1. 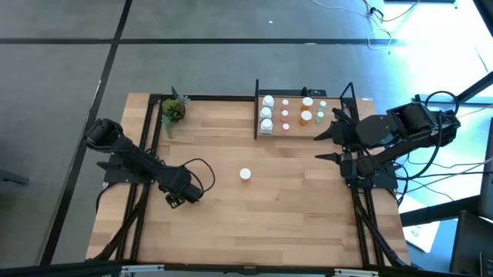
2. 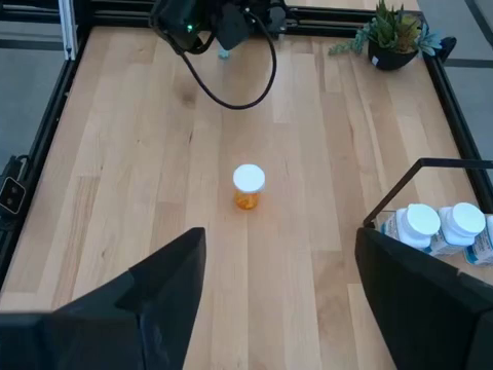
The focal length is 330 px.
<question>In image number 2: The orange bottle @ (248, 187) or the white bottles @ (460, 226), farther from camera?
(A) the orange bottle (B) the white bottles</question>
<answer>(A)</answer>
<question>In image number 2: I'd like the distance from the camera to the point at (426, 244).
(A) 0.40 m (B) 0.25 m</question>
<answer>(A)</answer>
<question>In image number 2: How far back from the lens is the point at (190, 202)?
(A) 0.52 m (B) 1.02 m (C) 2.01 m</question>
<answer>(A)</answer>
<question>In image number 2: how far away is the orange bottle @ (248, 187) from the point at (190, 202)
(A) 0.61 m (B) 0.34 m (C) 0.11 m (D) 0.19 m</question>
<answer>(C)</answer>
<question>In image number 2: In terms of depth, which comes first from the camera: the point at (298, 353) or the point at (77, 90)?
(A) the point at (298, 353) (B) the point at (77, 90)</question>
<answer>(A)</answer>
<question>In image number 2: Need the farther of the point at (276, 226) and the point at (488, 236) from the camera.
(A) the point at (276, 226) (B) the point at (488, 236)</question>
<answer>(A)</answer>
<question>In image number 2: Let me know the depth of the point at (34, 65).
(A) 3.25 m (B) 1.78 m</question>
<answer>(B)</answer>
